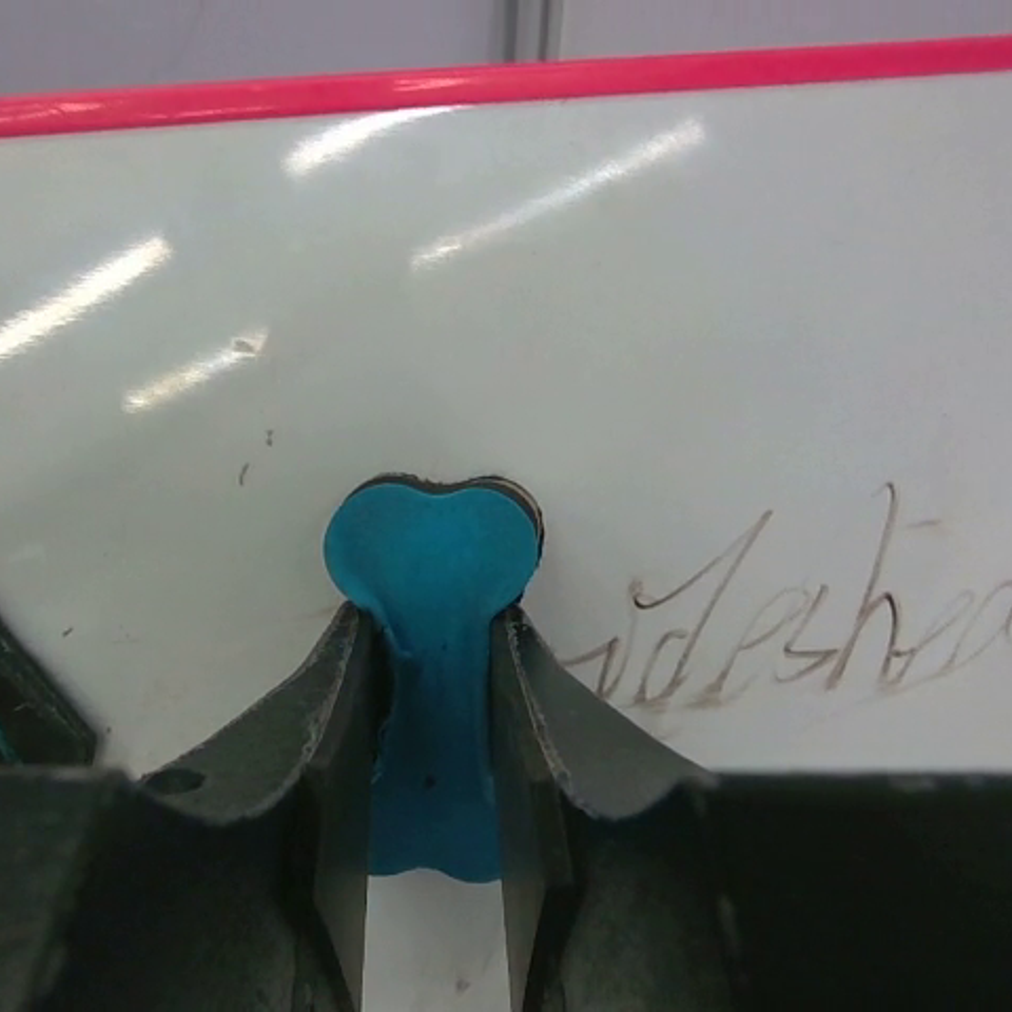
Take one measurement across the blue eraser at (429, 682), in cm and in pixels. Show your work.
Physical span ≈ 6.4 cm
Edge pixels: (426, 866), (434, 485)
Span in the image = √((434 − 426)² + (866 − 485)²) = 381 px
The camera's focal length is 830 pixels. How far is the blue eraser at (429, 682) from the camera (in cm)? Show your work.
Distance from the camera = focal length × physical span ÷ span in the image = 830 × 6.4 ÷ 381 = 13.9 cm
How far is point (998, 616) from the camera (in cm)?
17.4
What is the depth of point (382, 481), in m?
0.14
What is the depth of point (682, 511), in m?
0.16
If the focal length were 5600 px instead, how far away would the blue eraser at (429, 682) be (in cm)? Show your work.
Distance from the camera = focal length × physical span ÷ span in the image = 5600 × 6.4 ÷ 381 = 94.1 cm
